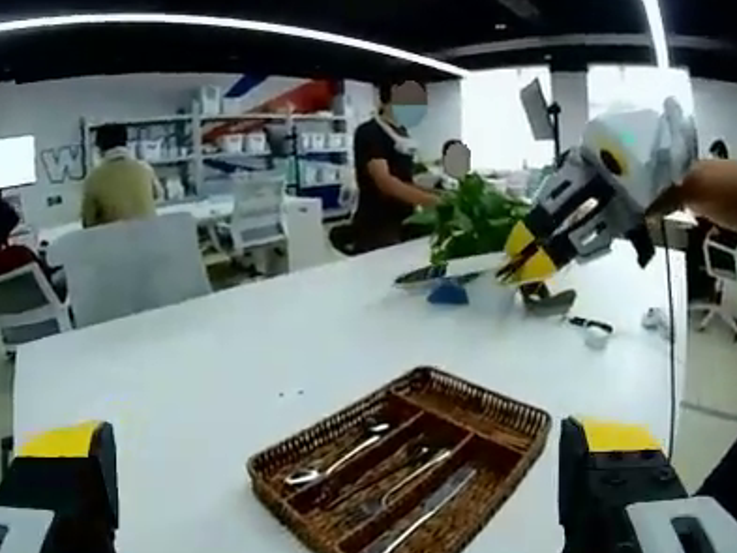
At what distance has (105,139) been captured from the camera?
197.1 centimetres

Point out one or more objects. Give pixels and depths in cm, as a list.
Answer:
- white table [192,362]: 74.3 cm
- wicker tray [407,552]: 35.1 cm

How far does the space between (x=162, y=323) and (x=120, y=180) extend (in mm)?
1555

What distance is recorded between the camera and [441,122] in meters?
5.96

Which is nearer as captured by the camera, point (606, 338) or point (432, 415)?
point (432, 415)

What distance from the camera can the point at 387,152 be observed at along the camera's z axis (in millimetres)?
1757

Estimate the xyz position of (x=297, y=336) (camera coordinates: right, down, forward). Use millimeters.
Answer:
(-160, 137, 879)

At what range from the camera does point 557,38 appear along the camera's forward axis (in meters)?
3.82

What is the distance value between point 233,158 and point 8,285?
4529 mm

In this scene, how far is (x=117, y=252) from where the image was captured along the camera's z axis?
3.280 ft

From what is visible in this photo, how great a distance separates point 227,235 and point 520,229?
2915 millimetres

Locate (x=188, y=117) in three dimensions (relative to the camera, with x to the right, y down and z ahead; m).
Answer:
(-2.503, -2.255, 4.830)

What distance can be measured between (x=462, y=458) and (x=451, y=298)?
0.62m

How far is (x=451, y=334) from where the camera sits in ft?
2.88

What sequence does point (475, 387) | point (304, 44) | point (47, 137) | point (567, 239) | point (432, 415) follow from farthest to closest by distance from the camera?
point (304, 44) > point (47, 137) > point (475, 387) > point (432, 415) > point (567, 239)

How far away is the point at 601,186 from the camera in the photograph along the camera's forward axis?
0.934 feet

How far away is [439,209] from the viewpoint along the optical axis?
0.96 m

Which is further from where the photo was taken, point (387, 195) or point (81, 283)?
point (387, 195)
